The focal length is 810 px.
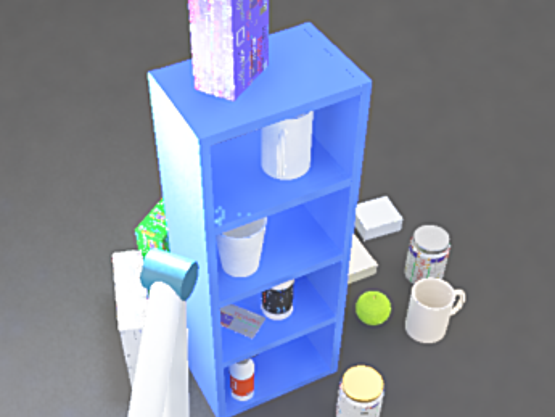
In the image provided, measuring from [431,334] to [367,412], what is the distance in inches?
10.68

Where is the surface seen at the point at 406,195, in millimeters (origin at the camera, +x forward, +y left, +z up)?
(1990, -307, 29)

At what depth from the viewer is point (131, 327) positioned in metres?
1.39

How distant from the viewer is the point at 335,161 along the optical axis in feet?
4.19

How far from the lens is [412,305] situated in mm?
1634

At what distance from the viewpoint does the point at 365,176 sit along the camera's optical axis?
6.691ft

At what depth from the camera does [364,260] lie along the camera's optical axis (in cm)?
179.5

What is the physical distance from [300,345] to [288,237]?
34.0cm

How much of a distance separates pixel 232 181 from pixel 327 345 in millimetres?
480

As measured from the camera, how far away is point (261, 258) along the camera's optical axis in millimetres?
1358

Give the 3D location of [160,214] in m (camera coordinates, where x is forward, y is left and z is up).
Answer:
(1.520, 0.222, -0.012)

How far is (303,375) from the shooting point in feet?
5.21

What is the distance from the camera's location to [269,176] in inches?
49.30

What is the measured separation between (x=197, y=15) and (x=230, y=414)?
806 millimetres

